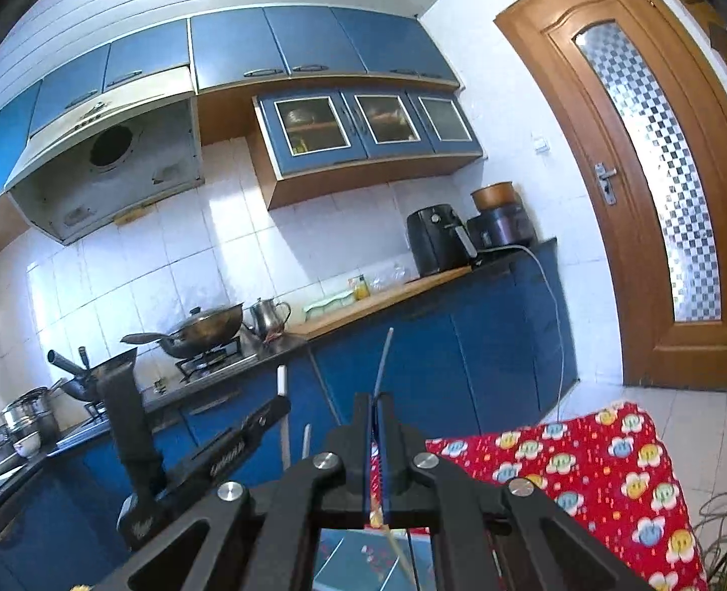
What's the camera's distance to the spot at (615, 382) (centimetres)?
112.0 centimetres
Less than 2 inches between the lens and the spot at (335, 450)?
no
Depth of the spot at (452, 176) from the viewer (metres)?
1.708 metres
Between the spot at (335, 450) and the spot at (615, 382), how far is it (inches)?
66.2 inches
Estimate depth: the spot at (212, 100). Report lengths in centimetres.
88.9 centimetres
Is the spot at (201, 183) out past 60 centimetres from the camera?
yes
